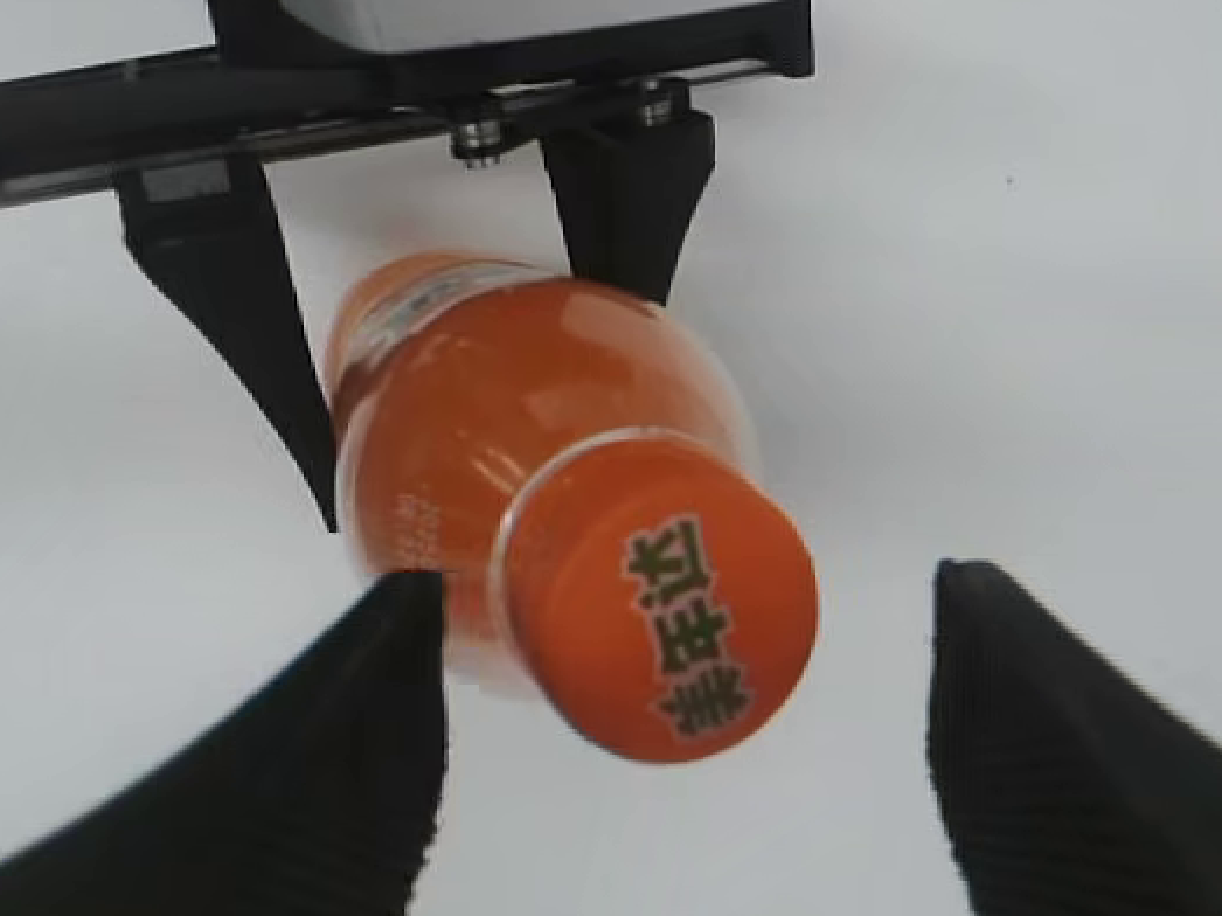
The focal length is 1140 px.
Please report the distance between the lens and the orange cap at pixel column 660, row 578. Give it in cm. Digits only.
10.6
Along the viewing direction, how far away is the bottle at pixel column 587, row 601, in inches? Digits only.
4.1
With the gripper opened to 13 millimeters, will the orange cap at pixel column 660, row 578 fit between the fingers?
no
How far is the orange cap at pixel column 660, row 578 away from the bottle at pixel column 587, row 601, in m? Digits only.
0.007
